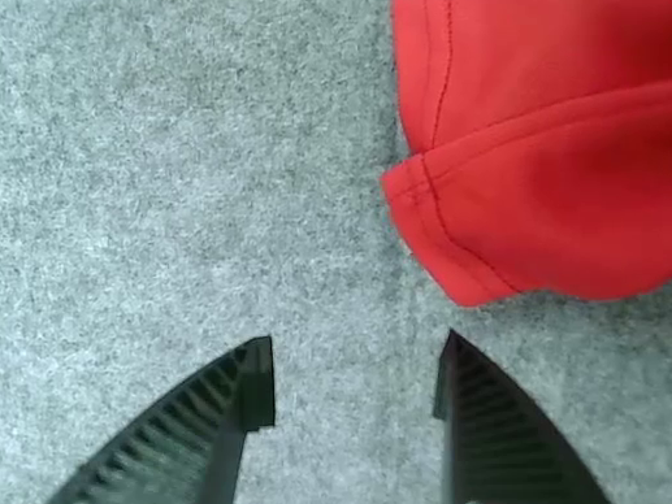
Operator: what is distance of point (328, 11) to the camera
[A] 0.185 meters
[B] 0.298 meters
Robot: [A]
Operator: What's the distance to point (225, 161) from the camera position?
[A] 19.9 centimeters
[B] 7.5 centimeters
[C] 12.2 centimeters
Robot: [A]
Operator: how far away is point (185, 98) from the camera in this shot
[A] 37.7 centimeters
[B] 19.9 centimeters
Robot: [B]
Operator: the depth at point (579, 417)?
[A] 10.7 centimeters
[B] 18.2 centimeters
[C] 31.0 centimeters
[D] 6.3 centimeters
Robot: [B]
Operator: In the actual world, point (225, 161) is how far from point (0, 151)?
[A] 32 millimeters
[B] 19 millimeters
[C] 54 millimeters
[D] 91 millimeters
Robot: [D]
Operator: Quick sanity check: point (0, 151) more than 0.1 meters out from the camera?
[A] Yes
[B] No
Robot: [A]
